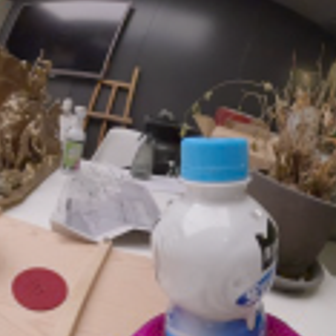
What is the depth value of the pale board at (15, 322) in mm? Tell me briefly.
Estimated at 221 mm.
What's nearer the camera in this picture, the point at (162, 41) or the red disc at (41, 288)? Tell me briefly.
The red disc at (41, 288), by the look of it.
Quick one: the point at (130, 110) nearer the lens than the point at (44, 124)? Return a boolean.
False
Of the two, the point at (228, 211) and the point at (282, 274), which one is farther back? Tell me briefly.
The point at (282, 274), I'd say.
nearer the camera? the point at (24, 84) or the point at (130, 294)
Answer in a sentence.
The point at (130, 294) is closer to the camera.
